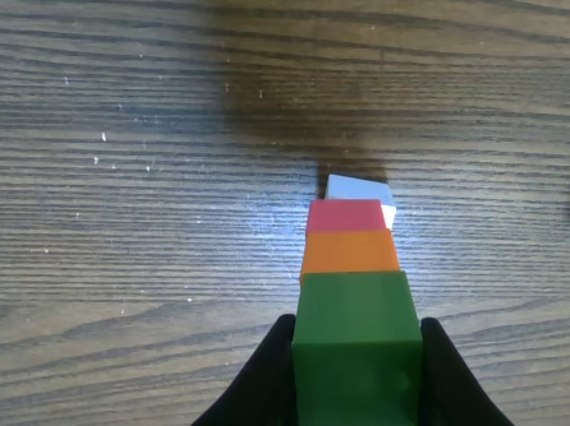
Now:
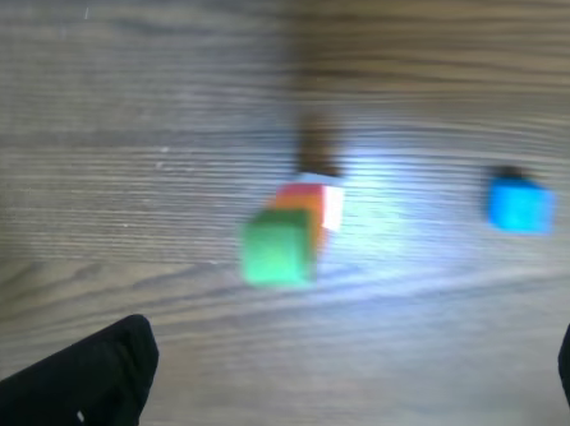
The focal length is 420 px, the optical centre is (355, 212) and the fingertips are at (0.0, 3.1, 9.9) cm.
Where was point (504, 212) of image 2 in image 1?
out of view
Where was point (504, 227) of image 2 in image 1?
out of view
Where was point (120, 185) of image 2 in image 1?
[31, 191]
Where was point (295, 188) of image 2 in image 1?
[338, 210]
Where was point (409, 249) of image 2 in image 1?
[476, 278]
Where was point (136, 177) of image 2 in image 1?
[57, 179]
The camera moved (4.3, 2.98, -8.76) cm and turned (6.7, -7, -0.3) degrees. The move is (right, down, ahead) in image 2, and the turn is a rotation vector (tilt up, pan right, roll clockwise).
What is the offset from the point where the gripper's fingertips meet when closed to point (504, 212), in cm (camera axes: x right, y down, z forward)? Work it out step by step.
In image 1: out of view, so can't triangulate
Depth by eye ≈ 23.6 cm
Right of the camera = (x − centre x) × depth ÷ focal length = (504 − 355) × 23.6 ÷ 420 = 8.4 cm
Down from the camera = (y − centre y) × depth ÷ focal length = (212 − 212) × 23.6 ÷ 420 = 0.0 cm
From the fingertips = (right, down, depth) − fingertips = (8.4, 0.0, 23.6) − (0.0, 3.1, 9.9) = (8.4, -3.1, 13.7) cm
Would the fingertips close on that exact spot? no
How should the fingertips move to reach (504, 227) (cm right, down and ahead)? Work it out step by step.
In image 1: out of view, so can't triangulate
Depth by eye ≈ 23.8 cm
Right of the camera = (x − centre x) × depth ÷ focal length = (504 − 355) × 23.8 ÷ 420 = 8.4 cm
Down from the camera = (y − centre y) × depth ÷ focal length = (227 − 212) × 23.8 ÷ 420 = 0.8 cm
From the fingertips = (right, down, depth) − fingertips = (8.4, 0.8, 23.8) − (0.0, 3.1, 9.9) = (8.4, -2.3, 13.9) cm
Would the fingertips close on that exact spot? no
